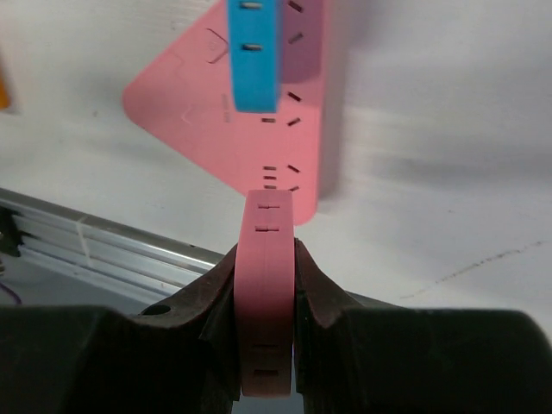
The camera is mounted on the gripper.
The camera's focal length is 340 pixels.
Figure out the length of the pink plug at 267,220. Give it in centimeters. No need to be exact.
7 cm

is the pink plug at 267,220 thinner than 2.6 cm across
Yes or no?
Yes

